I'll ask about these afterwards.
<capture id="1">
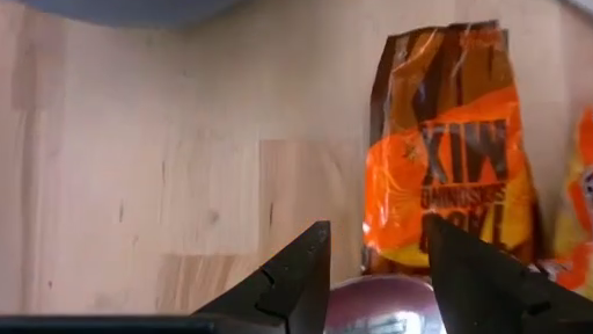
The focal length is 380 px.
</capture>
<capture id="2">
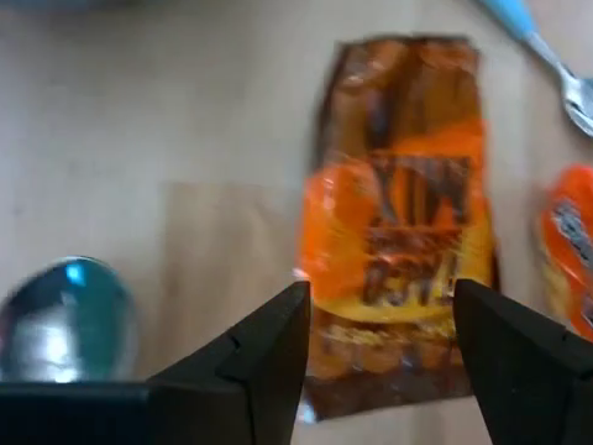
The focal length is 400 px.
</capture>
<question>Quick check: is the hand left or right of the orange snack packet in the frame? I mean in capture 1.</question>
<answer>Left.</answer>
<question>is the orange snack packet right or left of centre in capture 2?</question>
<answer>Right.</answer>
